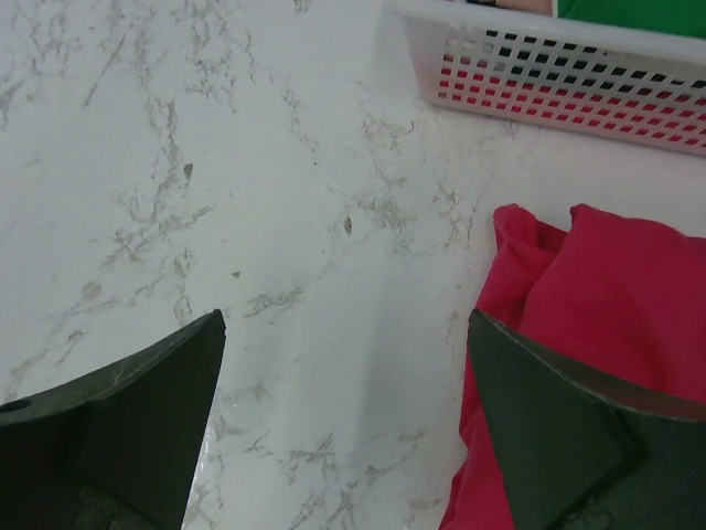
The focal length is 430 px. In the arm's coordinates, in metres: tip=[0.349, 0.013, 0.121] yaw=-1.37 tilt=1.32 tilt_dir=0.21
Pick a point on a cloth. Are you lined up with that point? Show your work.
Cloth: at (609, 293)
Where the gripper would land if lowered straight down: (355, 387)
Gap right in the image ≈ 0.127 m
Gap up in the image ≈ 0.033 m
Image right, in the arm's axes = (cos(yaw), sin(yaw)) = (cos(-1.37), sin(-1.37)) = (0.199, -0.980)
Image up, in the arm's axes = (-sin(yaw), cos(yaw)) = (0.980, 0.199)
Move = gap right * image right + gap up * image up = 0.127 * (0.199, -0.980) + 0.033 * (0.980, 0.199) = (0.058, -0.118) m
Goal = tip + move = (0.349, 0.013) + (0.058, -0.118) = (0.407, -0.105) m
Distance to move = sqrt(0.058^2 + (-0.118)^2) = 0.131 m
Lined up (within 0.02 m)? 0.131 >= 0.02, so no
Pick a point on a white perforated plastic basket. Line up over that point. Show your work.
White perforated plastic basket: at (619, 83)
Where the gripper would land if lowered straight down: (355, 387)
Gap right in the image ≈ 0.156 m
Gap up in the image ≈ 0.154 m
Image right, in the arm's axes = (cos(yaw), sin(yaw)) = (cos(-1.37), sin(-1.37)) = (0.199, -0.980)
Image up, in the arm's axes = (-sin(yaw), cos(yaw)) = (0.980, 0.199)
Move = gap right * image right + gap up * image up = 0.156 * (0.199, -0.980) + 0.154 * (0.980, 0.199) = (0.182, -0.122) m
Goal = tip + move = (0.349, 0.013) + (0.182, -0.122) = (0.531, -0.109) m
Distance to move = sqrt(0.182^2 + (-0.122)^2) = 0.219 m
Lined up before the move (within 0.02 m)? 0.219 >= 0.02, so no
